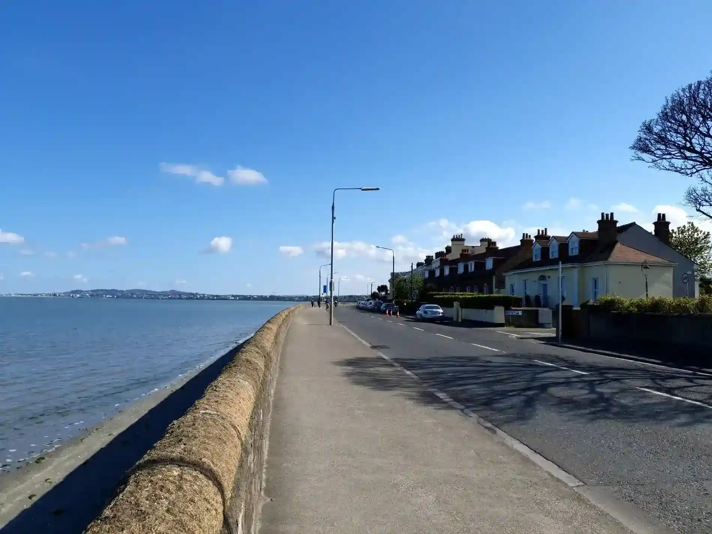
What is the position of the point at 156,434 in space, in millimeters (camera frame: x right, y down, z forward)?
(-4222, 3543, 12391)

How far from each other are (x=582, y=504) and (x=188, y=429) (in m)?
3.58

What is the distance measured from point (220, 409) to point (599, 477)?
401 cm

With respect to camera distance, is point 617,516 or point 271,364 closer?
point 617,516

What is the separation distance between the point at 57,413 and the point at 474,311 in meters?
32.6

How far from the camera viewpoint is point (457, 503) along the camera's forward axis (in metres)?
5.33

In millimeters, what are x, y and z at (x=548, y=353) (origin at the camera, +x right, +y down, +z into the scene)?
(6545, 2937, 19922)

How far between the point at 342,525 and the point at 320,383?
306 inches

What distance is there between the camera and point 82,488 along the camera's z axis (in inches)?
358

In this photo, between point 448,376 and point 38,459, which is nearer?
point 38,459

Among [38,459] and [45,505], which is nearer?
[45,505]

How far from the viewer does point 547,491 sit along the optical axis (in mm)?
5668

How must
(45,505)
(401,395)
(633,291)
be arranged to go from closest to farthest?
(45,505), (401,395), (633,291)

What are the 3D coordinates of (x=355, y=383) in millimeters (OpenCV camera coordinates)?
(-12, 2506, 12531)

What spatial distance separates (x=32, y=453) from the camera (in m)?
11.9

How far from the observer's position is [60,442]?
1274 centimetres

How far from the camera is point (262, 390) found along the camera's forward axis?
7879mm

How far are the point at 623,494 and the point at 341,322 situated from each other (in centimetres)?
3685

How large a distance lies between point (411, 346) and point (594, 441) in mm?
14546

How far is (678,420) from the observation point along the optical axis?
898 centimetres

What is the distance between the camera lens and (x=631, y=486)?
230 inches

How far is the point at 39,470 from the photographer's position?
10.5 meters

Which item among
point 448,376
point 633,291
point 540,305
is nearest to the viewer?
point 448,376
